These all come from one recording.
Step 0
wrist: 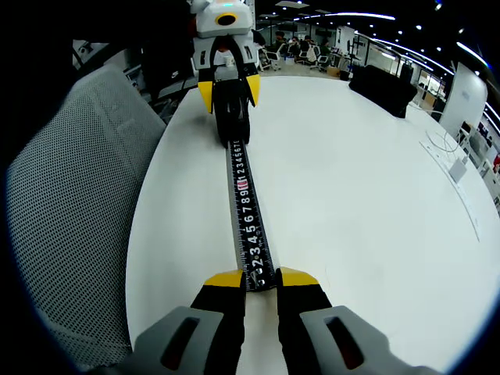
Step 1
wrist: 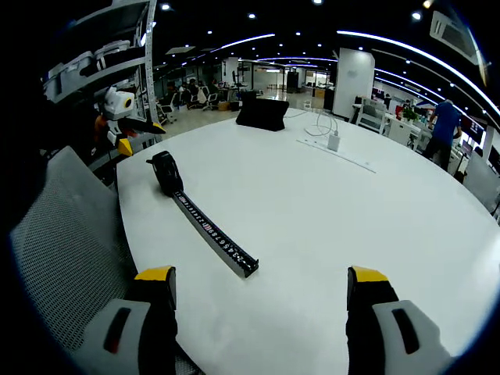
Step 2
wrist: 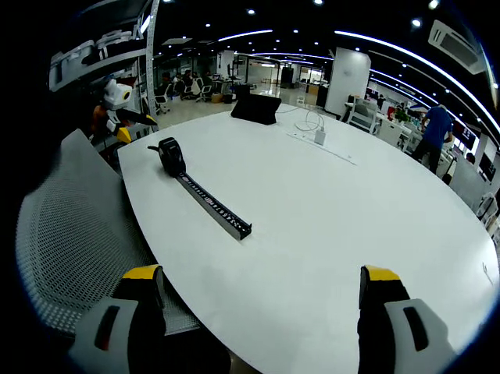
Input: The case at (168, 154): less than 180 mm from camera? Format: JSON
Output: {"estimate": false}
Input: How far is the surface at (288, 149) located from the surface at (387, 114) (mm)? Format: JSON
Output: {"estimate_mm": 3647}
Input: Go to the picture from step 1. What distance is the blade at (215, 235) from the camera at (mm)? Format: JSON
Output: {"estimate_mm": 240}
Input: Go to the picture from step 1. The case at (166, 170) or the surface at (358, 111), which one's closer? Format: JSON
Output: {"estimate": "case at (166, 170)"}
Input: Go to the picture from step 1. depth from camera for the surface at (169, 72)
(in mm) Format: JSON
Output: {"estimate_mm": 4289}
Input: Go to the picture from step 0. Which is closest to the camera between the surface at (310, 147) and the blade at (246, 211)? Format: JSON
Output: {"estimate": "blade at (246, 211)"}
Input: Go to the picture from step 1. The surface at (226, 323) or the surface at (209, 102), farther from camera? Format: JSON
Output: {"estimate": "surface at (209, 102)"}
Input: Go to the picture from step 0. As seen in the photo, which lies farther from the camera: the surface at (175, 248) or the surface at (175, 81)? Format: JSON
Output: {"estimate": "surface at (175, 81)"}
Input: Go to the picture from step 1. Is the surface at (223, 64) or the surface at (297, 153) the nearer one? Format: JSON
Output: {"estimate": "surface at (297, 153)"}
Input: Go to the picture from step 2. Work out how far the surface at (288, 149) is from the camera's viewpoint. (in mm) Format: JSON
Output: {"estimate_mm": 522}
